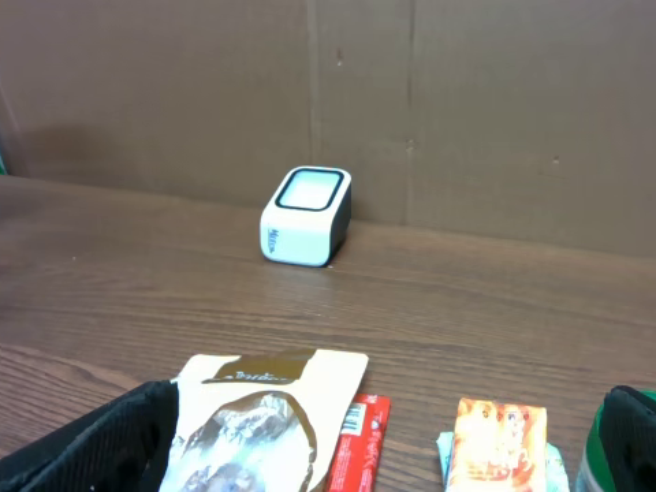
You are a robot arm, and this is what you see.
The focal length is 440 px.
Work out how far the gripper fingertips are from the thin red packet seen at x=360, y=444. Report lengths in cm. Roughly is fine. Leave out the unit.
22

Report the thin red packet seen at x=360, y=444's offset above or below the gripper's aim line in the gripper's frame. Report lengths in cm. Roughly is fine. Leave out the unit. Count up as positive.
-17

